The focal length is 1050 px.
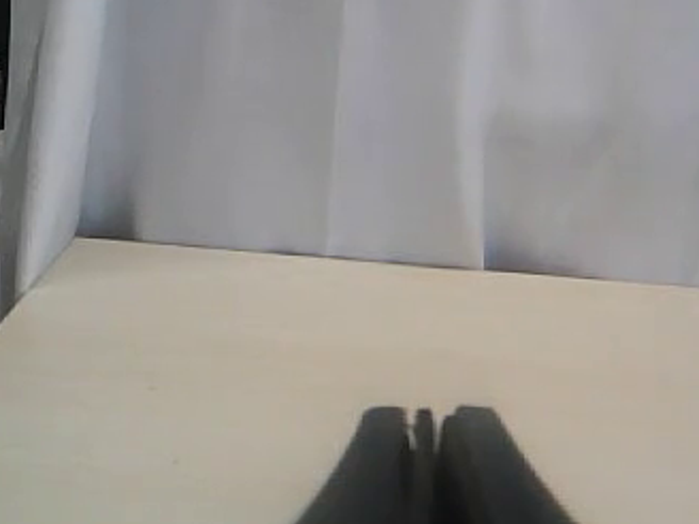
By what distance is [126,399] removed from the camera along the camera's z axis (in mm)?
557

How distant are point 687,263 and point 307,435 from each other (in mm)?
314

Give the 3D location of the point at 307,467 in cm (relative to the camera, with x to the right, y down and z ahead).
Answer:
(-1.9, 9.7, 49.9)

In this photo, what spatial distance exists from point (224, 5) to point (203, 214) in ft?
0.47

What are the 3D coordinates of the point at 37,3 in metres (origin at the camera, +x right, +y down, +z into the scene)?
(-0.187, -0.157, 0.657)

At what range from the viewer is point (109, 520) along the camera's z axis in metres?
0.47

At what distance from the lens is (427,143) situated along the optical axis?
0.67 meters

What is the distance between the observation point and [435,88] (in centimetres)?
65.6

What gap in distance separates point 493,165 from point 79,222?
28.5 centimetres

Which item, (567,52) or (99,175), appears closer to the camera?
(567,52)

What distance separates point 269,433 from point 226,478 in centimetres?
3.9

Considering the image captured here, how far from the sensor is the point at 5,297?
0.70m

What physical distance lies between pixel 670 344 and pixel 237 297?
0.880 feet

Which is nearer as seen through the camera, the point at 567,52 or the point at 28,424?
the point at 28,424

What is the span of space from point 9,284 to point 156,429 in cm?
21.8

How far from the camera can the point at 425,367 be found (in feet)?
1.93

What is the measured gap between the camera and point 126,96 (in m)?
0.69

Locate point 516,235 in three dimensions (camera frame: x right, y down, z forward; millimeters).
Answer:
(114, -18, 705)

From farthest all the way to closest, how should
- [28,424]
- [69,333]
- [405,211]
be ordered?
[405,211] > [69,333] > [28,424]

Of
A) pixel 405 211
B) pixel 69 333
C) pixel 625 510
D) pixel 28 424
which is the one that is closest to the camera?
pixel 625 510

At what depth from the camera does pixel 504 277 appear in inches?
27.49

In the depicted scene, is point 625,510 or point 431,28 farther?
point 431,28

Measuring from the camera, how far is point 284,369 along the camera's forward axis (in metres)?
0.58
